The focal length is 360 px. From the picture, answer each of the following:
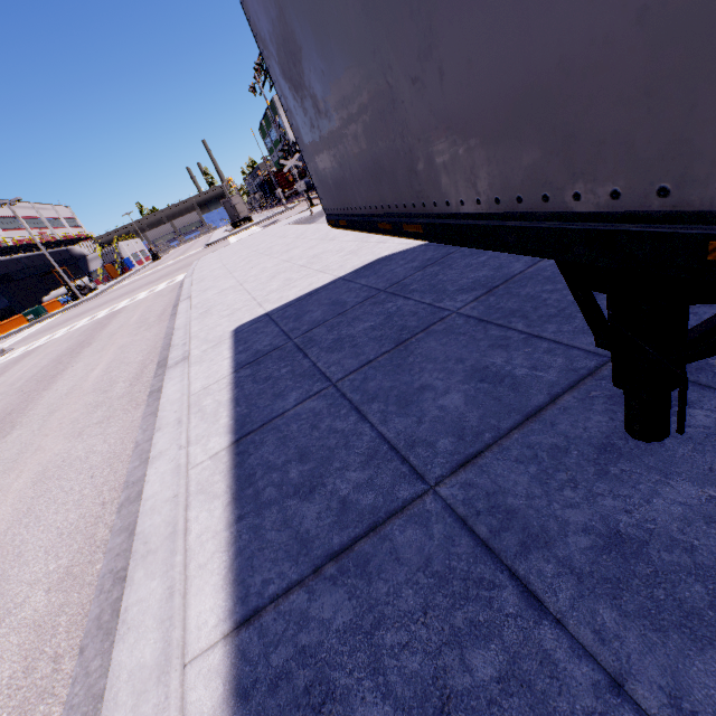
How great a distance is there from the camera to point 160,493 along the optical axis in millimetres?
2453

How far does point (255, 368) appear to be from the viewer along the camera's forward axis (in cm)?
377

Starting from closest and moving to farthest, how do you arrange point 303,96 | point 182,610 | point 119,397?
point 182,610
point 303,96
point 119,397

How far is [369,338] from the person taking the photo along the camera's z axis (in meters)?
3.36

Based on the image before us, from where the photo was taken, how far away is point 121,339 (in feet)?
32.2

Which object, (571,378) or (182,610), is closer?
(182,610)

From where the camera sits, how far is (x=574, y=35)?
2.81 feet

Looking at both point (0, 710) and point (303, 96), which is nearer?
point (0, 710)

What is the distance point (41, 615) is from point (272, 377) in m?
2.22

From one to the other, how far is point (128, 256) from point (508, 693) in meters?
78.4

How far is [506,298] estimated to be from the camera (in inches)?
119

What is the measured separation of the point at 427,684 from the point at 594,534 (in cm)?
76

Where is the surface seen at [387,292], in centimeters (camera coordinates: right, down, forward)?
(35, -77, 423)

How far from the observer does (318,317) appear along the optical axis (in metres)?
4.42

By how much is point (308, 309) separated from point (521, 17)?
405 centimetres

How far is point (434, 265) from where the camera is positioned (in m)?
4.42

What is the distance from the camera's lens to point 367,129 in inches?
82.2

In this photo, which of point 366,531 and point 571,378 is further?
point 571,378

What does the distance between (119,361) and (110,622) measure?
271 inches

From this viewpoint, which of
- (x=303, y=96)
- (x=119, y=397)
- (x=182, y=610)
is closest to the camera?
(x=182, y=610)

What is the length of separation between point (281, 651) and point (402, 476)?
868 mm

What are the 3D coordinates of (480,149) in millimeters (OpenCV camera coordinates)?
(453, -772, 1325)

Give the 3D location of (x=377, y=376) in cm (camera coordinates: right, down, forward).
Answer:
(15, 14, 274)
